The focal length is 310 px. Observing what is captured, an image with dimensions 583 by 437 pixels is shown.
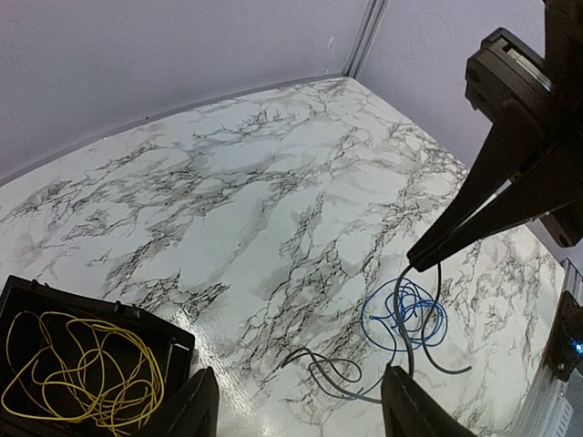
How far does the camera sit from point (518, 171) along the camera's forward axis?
0.316 feet

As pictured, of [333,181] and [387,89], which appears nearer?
[333,181]

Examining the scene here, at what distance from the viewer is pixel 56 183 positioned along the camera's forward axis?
0.344 meters

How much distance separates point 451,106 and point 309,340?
23.74 inches

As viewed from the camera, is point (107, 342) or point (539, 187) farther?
point (107, 342)

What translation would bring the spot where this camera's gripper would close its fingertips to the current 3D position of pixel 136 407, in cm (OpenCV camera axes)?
(-14.4, 11.0, 12.2)

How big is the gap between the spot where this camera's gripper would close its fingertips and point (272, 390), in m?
0.206

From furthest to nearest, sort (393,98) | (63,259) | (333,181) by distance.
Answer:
1. (393,98)
2. (333,181)
3. (63,259)

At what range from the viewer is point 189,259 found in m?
0.331

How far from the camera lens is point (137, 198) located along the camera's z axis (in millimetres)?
362

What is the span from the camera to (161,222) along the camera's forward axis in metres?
0.351

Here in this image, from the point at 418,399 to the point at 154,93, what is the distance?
548 mm

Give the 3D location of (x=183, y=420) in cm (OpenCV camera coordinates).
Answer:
(-2.9, 4.9, 6.3)

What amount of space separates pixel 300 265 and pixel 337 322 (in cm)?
8.0

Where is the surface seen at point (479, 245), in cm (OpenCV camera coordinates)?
(30.8, 3.5, 45.6)

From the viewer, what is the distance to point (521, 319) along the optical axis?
0.383 meters

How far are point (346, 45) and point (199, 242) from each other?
2.046 ft

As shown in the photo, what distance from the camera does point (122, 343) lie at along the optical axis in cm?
24.7

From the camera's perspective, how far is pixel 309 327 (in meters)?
0.316

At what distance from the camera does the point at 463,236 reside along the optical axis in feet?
0.362

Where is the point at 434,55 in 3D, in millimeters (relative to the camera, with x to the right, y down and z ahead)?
(314, -385, 581)

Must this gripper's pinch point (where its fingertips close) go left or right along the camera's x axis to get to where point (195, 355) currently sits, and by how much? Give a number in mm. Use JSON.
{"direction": "left", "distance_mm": 100}

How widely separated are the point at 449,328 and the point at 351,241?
0.175 meters

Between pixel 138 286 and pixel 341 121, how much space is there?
18.15 inches

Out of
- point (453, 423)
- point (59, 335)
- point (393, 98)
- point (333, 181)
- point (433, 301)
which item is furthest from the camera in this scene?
point (393, 98)

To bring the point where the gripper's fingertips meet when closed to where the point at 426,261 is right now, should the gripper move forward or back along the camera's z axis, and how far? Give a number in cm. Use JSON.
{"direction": "forward", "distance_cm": 3.0}

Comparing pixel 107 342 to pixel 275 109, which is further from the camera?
pixel 275 109
